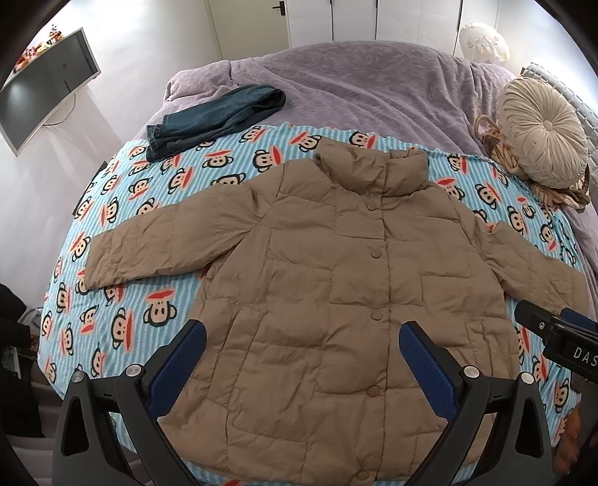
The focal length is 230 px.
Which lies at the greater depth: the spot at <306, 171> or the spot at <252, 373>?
The farther one is the spot at <306, 171>.
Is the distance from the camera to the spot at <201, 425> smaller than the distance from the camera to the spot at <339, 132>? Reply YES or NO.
YES
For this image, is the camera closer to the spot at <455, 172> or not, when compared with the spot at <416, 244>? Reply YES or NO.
NO
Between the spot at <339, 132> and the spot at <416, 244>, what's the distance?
They're about 363 millimeters apart.
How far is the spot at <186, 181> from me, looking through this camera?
473 millimeters or so.
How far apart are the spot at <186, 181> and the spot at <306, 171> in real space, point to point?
That's roughly 284 millimeters.
